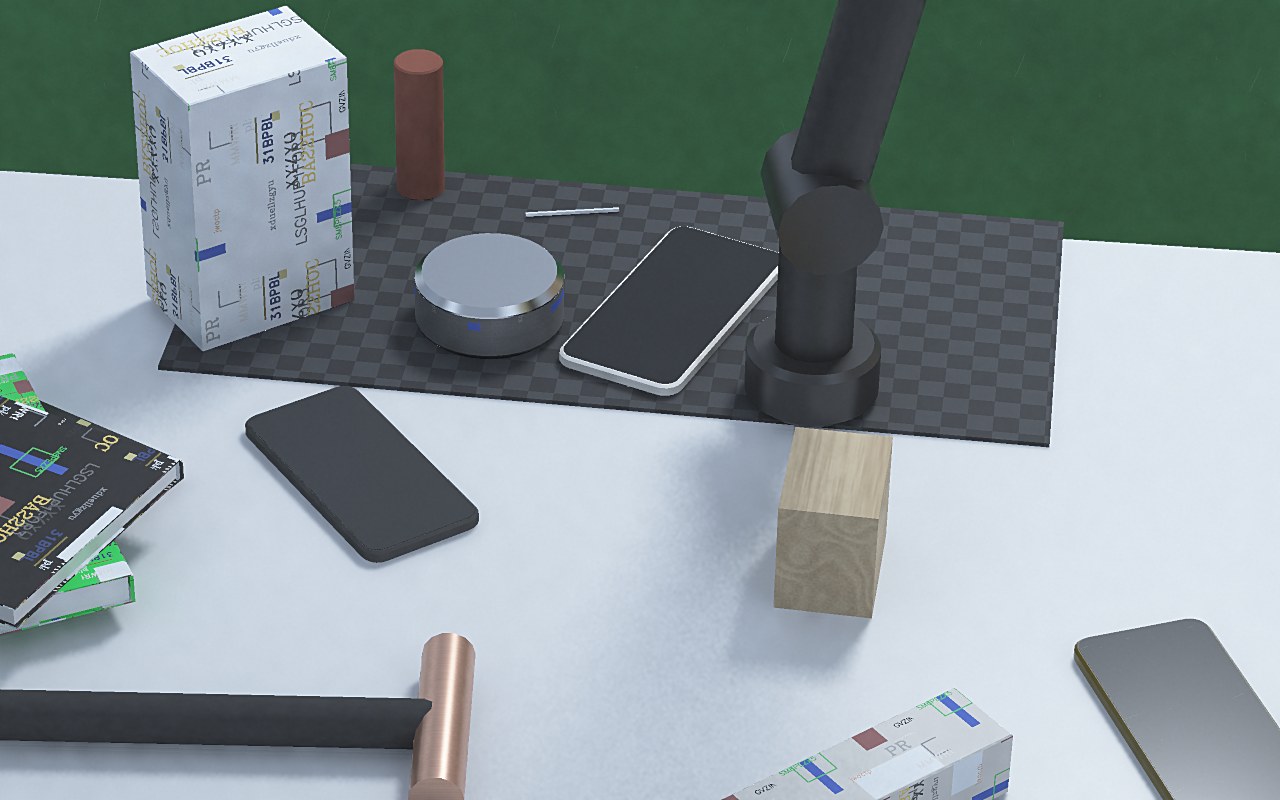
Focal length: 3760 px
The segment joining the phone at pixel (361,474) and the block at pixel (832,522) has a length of 1 ft.
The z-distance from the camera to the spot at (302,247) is 7 ft.
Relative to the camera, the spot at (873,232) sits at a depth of 7 ft.
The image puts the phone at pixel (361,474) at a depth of 7 ft.
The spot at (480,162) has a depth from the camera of 9 ft.
